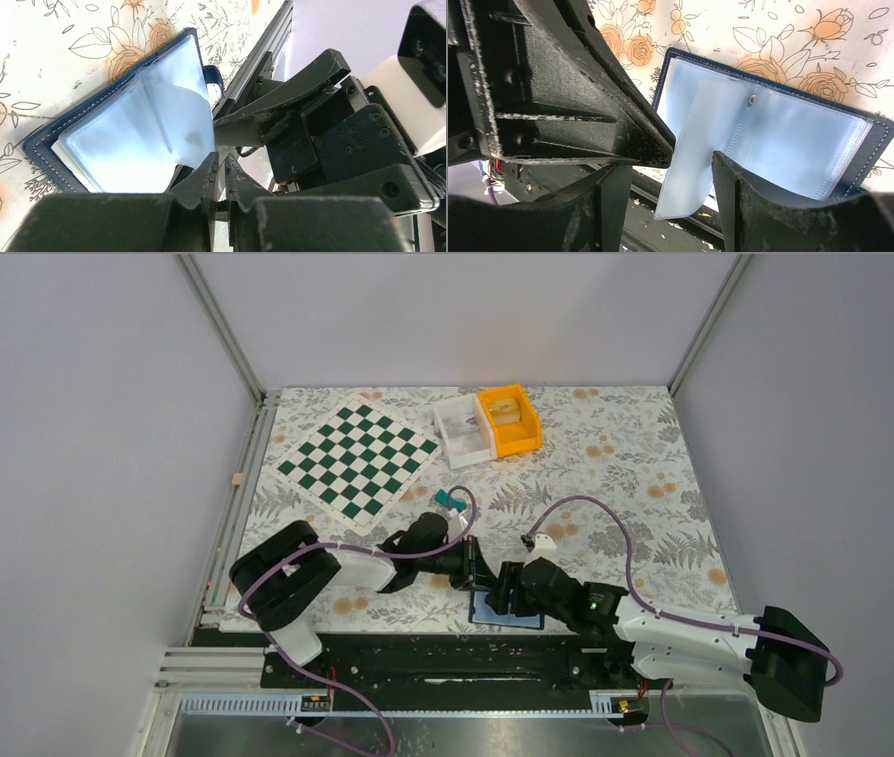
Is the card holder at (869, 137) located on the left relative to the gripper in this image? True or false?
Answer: False
